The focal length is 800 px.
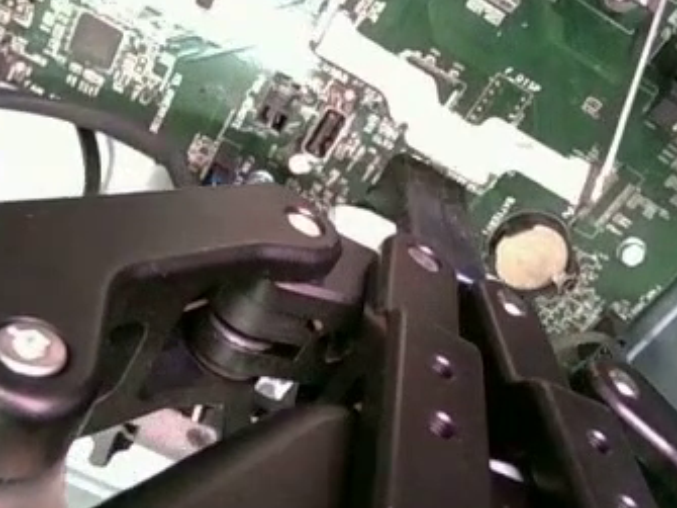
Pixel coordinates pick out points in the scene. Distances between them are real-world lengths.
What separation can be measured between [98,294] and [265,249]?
0.094ft

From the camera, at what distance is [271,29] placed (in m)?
0.192

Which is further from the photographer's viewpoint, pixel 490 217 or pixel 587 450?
pixel 490 217

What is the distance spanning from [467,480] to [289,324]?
42 mm

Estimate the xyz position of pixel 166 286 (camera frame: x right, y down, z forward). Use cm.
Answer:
(-2.1, 0.4, 9.7)

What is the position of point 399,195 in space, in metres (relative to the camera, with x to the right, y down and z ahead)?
(0.012, -0.011, 0.156)

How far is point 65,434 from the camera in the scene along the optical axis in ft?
0.237

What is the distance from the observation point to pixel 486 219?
0.214m

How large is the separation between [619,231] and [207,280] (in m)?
0.144

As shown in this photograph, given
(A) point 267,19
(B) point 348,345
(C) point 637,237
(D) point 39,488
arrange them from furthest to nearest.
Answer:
(C) point 637,237, (A) point 267,19, (B) point 348,345, (D) point 39,488

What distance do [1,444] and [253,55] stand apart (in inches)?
5.61

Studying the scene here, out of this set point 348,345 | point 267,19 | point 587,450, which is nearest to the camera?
point 587,450

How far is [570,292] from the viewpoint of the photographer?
22.4 cm

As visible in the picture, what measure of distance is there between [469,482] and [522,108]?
135 millimetres

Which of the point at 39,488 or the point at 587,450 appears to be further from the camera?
the point at 587,450

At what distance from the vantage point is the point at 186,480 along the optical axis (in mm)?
74

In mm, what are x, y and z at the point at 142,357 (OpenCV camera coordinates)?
(-25, 13, 101)

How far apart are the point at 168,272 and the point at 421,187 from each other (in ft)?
0.247

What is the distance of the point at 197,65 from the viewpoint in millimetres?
198

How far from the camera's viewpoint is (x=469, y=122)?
0.657ft

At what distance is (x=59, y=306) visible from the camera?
0.080 meters

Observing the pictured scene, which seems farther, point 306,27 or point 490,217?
point 490,217

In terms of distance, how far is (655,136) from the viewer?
0.649ft
